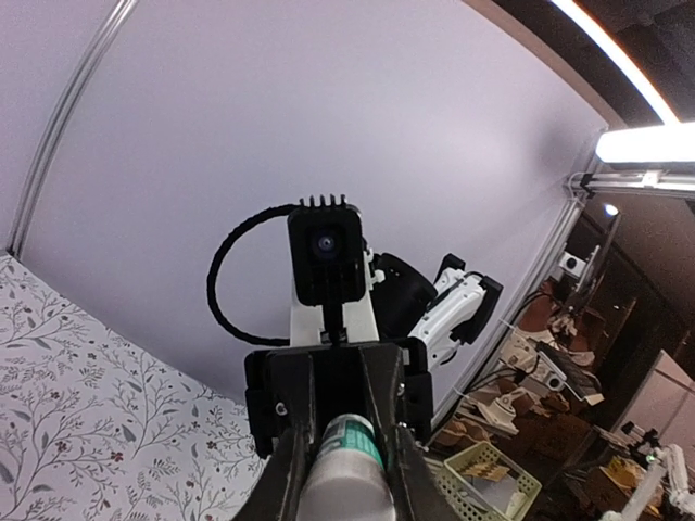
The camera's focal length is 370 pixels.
Q: how far away is the surface at 458,376 from the camera in this shot
Report lengths in cm. Roughly is fine.
A: 75 cm
Q: Figure out whether the surface at 630,419 or the surface at 234,435 is nearer the camera.
A: the surface at 234,435
Q: What distance separates the surface at 595,352 from the camera? Report lengths in cm. Roughly is fine.
A: 350 cm
Q: Is the gap between the camera and the surface at 328,351 smaller than 30 cm?
A: yes
